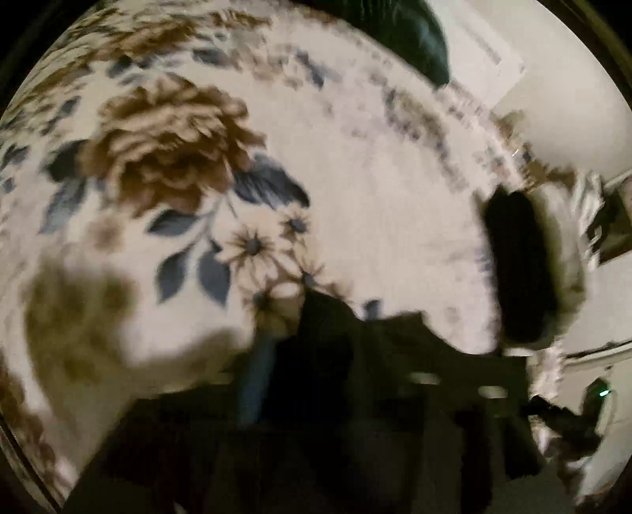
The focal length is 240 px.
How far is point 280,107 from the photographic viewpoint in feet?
0.68

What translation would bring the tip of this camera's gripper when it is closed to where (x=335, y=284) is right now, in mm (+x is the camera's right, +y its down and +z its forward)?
(15, -22, 49)

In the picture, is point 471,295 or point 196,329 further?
point 471,295

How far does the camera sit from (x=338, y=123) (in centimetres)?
23.6

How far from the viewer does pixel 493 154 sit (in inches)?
22.56

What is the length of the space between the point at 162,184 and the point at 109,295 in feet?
0.28

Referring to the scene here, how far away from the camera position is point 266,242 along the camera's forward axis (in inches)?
6.49

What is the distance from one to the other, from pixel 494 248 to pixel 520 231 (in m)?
0.06

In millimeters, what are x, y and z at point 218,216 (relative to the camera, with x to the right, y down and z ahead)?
(-66, -36, 154)

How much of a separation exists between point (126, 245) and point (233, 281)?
0.256 ft

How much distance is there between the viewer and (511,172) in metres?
0.65

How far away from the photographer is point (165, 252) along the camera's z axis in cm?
13.2

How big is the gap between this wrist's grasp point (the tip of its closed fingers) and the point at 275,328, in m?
0.03

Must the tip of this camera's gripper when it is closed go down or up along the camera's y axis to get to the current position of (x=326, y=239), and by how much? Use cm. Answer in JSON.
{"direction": "up", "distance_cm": 5.7}

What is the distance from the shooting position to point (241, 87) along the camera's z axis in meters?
0.19

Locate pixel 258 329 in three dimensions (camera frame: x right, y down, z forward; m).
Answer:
(-0.036, 0.039, 0.147)

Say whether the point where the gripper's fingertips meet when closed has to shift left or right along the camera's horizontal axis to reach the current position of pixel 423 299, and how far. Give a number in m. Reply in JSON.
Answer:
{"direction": "right", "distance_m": 0.104}

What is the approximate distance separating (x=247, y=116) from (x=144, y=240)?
14.5cm

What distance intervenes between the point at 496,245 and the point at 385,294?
10.30 inches

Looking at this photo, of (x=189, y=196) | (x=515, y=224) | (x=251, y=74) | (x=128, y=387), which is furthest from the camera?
(x=515, y=224)

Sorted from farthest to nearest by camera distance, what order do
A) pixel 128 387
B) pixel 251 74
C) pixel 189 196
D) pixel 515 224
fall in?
pixel 515 224, pixel 251 74, pixel 189 196, pixel 128 387

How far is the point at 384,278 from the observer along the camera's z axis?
202 mm

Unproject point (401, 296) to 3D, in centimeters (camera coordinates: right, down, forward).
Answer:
(7.7, 2.5, 20.5)

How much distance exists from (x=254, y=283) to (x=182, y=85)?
0.703ft

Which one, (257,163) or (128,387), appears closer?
(128,387)

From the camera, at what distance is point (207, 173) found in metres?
0.16

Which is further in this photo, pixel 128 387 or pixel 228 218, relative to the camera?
pixel 228 218
